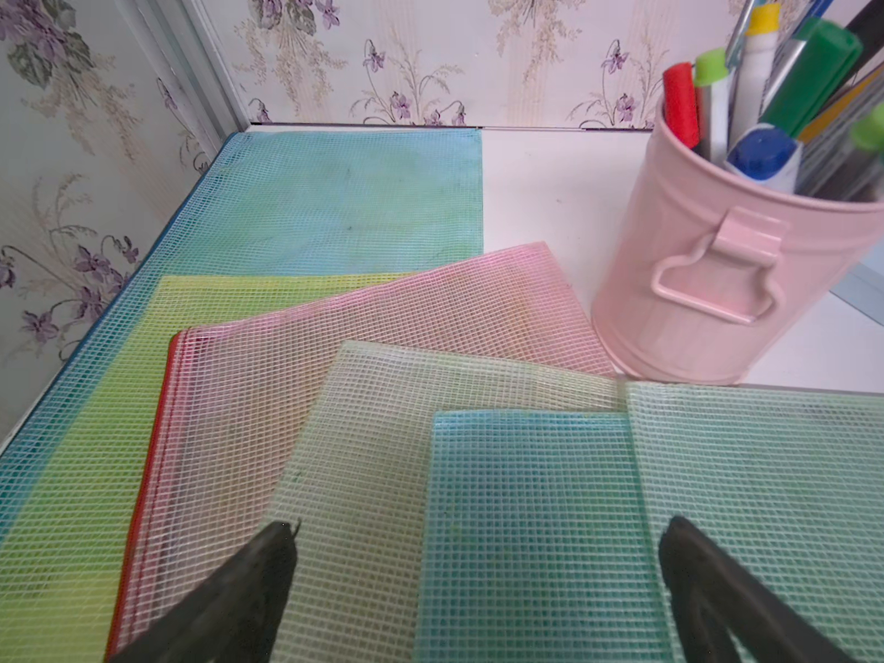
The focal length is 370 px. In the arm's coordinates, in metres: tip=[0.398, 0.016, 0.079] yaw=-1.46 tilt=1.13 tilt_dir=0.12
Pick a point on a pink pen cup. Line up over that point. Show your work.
Pink pen cup: at (730, 259)
Going straight down, the gripper lands at: (484, 568)
Offset right in the picture ≈ 0.089 m
Offset up in the picture ≈ 0.080 m
Picture right, in the arm's axes = (cos(yaw), sin(yaw)) = (cos(-1.46), sin(-1.46)) = (0.111, -0.994)
Picture up, in the arm's axes = (-sin(yaw), cos(yaw)) = (0.994, 0.111)
Move = offset right × picture right + offset up × picture up = 0.089 × (0.111, -0.994) + 0.080 × (0.994, 0.111) = (0.089, -0.080) m
Target = tip + move = (0.398, 0.016) + (0.089, -0.080) = (0.487, -0.064) m
Distance to move = √(0.089² + (-0.080)²) = 0.120 m
Lined up before the move (within 0.02 m)? 0.120 ≥ 0.02, so no
